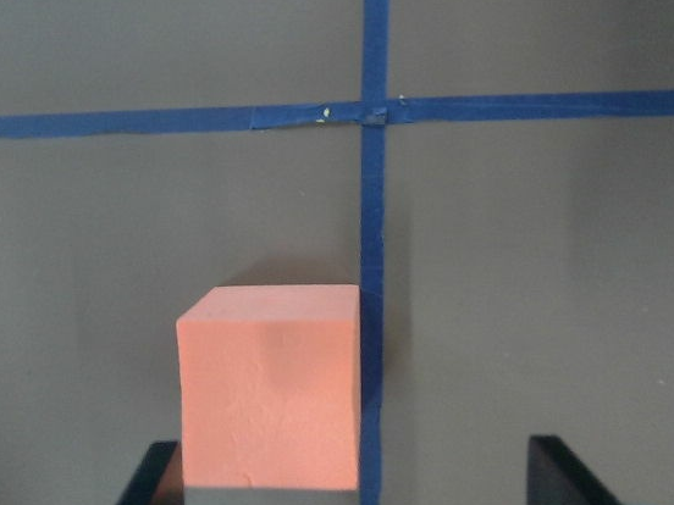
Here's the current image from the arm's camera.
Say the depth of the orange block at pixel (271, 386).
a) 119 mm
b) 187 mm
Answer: b
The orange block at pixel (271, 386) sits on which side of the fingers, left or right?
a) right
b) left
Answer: b
